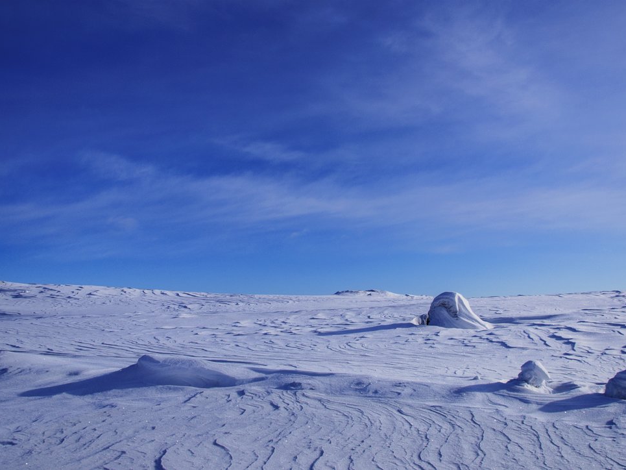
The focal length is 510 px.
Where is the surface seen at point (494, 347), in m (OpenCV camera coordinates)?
(2.59, 1.61, 7.17)

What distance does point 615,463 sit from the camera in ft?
8.07

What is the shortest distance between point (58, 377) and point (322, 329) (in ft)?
18.5

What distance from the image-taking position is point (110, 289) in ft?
68.5

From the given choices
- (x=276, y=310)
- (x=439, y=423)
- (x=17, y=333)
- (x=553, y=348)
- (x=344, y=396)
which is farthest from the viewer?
(x=276, y=310)

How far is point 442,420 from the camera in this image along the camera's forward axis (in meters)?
3.21

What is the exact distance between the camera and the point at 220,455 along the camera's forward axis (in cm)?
274

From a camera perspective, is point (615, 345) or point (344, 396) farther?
point (615, 345)

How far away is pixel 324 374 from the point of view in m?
4.66

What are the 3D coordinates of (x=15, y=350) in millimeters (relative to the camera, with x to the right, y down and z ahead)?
(-4650, 1809, 8072)

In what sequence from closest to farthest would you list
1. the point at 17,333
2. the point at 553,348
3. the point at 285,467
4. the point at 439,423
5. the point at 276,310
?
the point at 285,467, the point at 439,423, the point at 553,348, the point at 17,333, the point at 276,310

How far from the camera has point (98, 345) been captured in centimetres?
867

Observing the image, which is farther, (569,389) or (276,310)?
(276,310)

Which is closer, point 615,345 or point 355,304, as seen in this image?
point 615,345

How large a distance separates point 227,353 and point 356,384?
3365mm

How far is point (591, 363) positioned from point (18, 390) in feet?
19.7

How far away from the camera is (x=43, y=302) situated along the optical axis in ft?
57.2

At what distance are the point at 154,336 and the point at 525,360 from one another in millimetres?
6713

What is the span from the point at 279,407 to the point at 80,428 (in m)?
1.30

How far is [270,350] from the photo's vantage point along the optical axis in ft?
24.2

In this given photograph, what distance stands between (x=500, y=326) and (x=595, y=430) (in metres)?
6.83

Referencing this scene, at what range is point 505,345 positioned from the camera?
7.37m

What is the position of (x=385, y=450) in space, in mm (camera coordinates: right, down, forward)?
(393, 1178, 2758)
